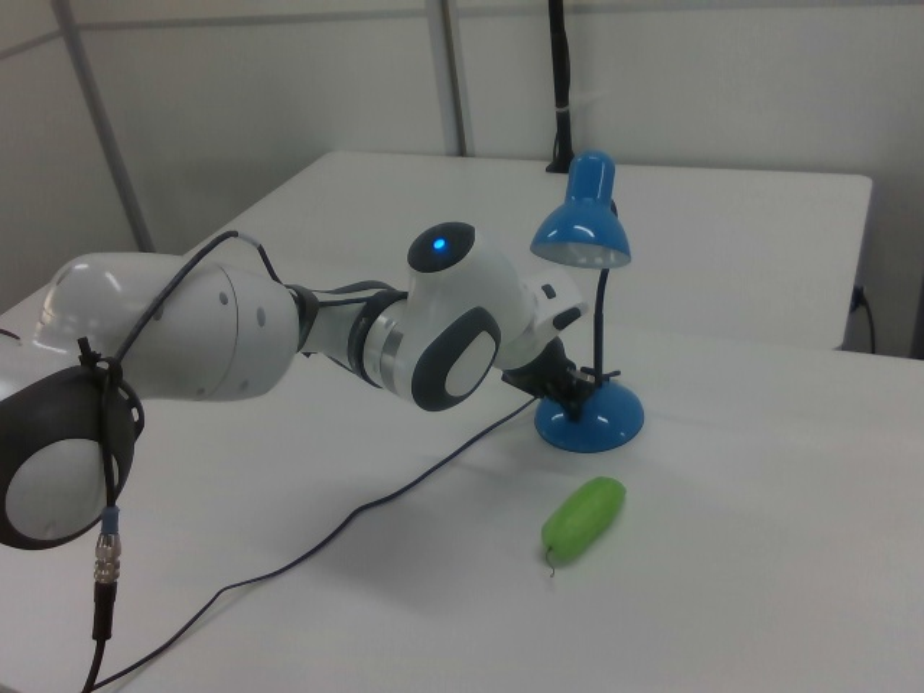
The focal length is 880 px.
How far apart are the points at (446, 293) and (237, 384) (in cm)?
23.6
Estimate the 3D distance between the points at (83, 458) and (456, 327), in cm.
38.1
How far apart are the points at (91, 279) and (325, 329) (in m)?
0.300
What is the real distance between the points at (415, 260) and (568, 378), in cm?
26.1
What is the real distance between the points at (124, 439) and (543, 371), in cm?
50.7
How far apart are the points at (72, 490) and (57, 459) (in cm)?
2.2
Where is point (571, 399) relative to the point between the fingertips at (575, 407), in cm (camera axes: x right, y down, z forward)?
-1.1, -1.4, -4.4
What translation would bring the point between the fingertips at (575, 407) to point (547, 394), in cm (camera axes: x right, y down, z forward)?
-4.0, -1.9, -5.3
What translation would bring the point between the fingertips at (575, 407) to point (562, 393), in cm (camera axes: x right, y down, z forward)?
-2.4, -2.2, -6.9
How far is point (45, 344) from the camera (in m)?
0.585
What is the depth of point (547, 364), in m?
0.960
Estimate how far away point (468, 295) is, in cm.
82.8
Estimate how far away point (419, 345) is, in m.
0.819
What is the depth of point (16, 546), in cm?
53.4
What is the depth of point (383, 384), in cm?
86.5
